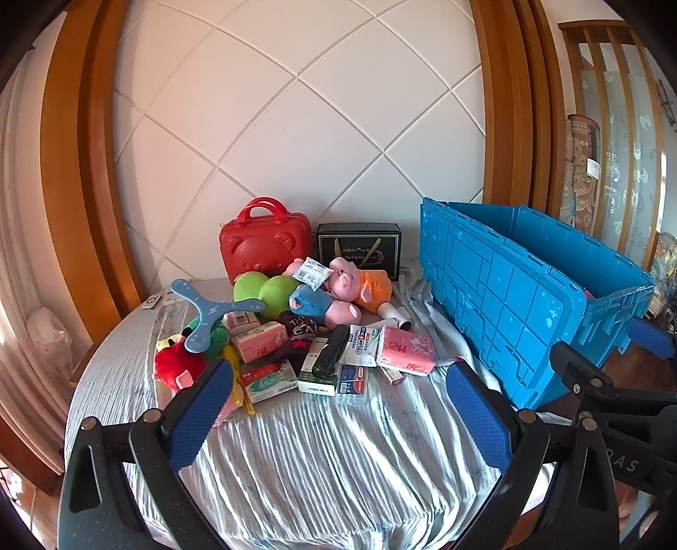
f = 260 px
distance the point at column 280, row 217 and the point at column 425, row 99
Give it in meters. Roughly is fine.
0.70 m.
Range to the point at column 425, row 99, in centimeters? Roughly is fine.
75 cm.
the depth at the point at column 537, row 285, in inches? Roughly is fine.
11 in.
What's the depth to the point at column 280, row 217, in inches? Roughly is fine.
29 in.
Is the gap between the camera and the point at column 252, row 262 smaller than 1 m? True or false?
True.
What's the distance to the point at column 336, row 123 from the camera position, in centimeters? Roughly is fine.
77 cm.
